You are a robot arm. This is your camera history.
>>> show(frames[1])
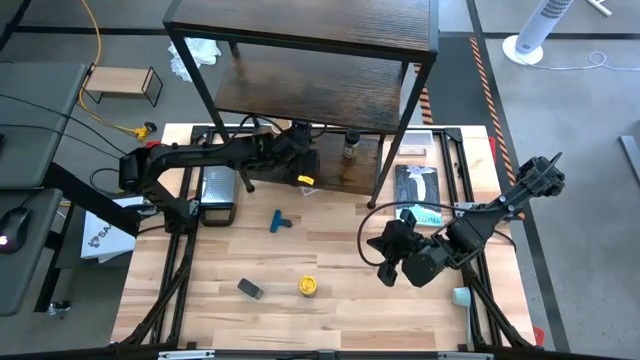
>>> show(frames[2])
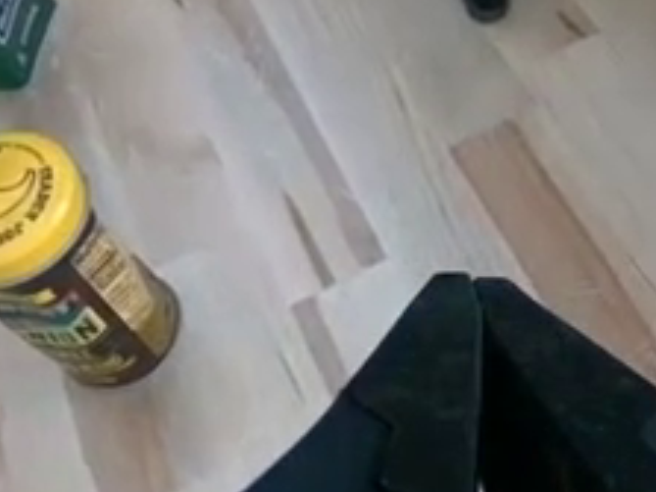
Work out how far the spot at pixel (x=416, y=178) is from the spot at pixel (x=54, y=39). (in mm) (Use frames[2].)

It's about 198 millimeters.

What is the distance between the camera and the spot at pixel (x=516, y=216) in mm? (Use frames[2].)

Roughly 376 millimeters.

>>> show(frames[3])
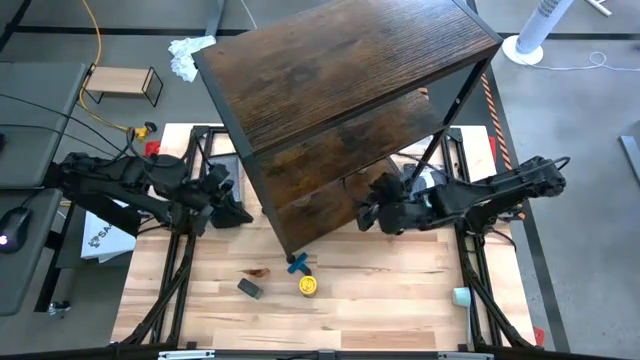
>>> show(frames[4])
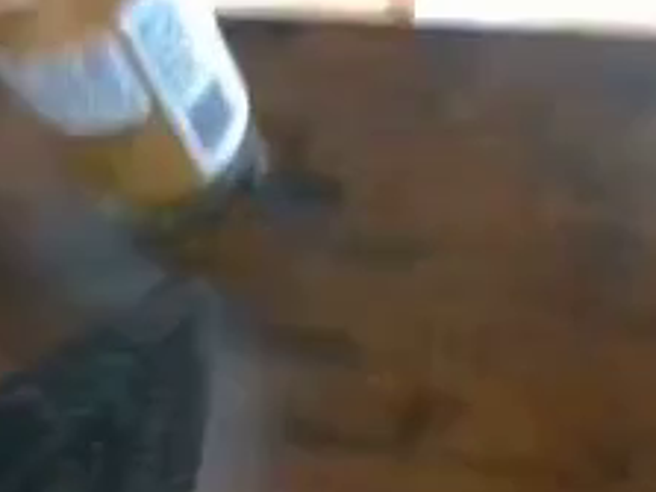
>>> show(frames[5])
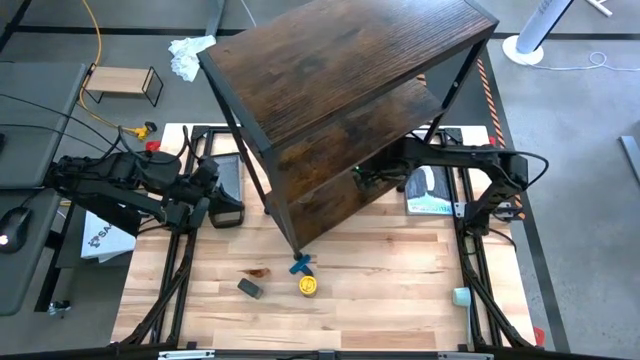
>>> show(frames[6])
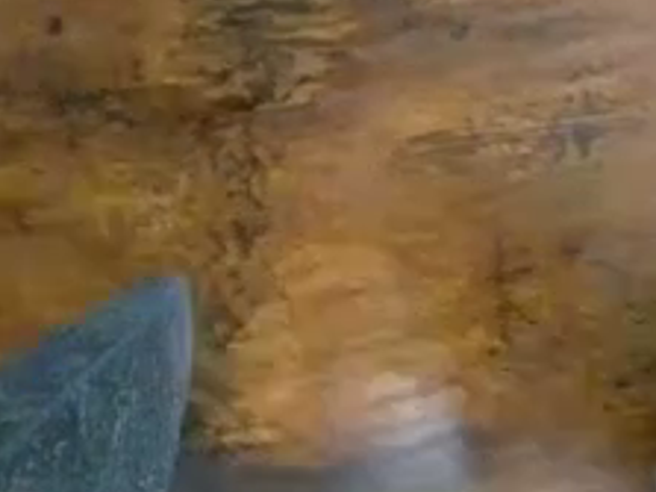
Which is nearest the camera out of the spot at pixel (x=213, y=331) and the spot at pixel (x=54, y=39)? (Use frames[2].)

The spot at pixel (x=213, y=331), I think.

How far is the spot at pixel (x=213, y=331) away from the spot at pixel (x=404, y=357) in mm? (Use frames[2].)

About 300 millimeters, straight-line.

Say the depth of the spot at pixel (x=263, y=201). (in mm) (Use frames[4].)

Estimated at 303 millimeters.

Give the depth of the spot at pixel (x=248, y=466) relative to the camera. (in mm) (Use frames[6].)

Roughly 140 millimeters from the viewpoint.

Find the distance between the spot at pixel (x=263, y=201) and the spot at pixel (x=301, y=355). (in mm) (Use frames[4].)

They're about 55 millimeters apart.

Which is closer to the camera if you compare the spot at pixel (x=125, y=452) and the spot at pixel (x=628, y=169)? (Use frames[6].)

The nearer one is the spot at pixel (x=125, y=452).

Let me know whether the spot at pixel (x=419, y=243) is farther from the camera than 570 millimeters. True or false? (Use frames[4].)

False

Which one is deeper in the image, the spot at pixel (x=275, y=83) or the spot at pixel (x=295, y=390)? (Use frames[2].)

My answer is the spot at pixel (x=275, y=83).

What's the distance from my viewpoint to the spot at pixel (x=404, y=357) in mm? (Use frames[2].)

The depth is 83 millimeters.

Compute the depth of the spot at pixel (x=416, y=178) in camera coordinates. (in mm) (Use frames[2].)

392 millimeters from the camera.

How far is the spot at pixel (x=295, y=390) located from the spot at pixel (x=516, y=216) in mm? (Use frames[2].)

Somewhere around 109 millimeters.

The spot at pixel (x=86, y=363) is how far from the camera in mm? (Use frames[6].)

That's 83 millimeters.

